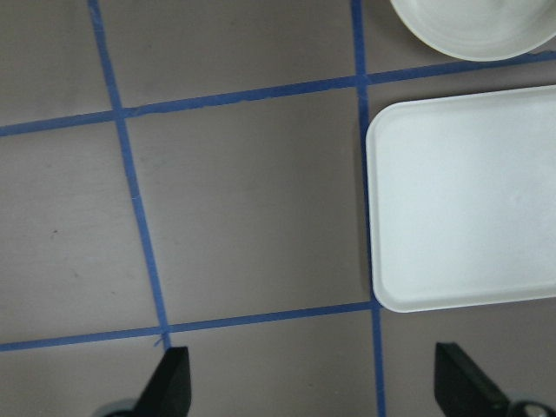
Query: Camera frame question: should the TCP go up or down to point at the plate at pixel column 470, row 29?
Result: up
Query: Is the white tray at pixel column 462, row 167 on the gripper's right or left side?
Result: right
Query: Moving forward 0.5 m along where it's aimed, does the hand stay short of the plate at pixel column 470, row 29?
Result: no
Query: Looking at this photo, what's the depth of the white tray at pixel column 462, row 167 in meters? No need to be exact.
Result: 0.41 m
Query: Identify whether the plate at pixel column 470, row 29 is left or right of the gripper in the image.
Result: right
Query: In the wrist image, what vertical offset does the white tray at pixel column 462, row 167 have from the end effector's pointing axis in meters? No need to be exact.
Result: up by 0.07 m
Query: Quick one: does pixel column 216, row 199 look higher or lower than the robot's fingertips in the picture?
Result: higher
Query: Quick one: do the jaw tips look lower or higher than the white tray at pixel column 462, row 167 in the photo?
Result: lower
